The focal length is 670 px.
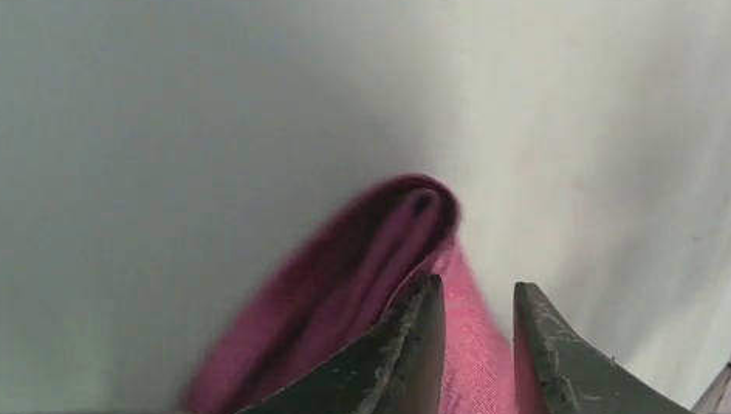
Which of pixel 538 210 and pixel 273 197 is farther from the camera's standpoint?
pixel 538 210

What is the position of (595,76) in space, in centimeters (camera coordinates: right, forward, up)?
(6.8, 18.9, 3.8)

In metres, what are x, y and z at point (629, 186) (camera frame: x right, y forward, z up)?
(0.103, 0.247, 0.008)

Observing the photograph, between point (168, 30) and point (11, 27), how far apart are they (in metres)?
0.018

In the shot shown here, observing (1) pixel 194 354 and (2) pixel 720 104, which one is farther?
(2) pixel 720 104

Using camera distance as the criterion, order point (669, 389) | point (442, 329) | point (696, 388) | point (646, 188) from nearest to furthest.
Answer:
1. point (442, 329)
2. point (646, 188)
3. point (669, 389)
4. point (696, 388)

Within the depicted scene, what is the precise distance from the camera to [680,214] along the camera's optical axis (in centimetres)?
32.1

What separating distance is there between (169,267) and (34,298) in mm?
19

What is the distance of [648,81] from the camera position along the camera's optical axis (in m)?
0.220

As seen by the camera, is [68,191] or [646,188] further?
[646,188]

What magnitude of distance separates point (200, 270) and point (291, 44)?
39mm

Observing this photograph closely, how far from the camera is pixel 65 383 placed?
102 millimetres

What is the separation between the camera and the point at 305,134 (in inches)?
4.58

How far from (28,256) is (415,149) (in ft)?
0.243

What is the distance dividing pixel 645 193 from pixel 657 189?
0.051 ft

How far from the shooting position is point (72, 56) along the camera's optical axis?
3.35 inches

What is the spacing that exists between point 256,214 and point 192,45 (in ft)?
0.102

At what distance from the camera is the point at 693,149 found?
0.964 feet

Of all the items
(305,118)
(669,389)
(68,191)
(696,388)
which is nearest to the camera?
(68,191)

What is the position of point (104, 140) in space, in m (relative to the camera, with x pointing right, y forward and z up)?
(-0.033, 0.092, 0.009)

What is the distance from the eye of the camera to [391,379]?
89mm

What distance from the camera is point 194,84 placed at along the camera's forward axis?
0.321 ft

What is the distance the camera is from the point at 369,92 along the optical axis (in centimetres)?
12.4
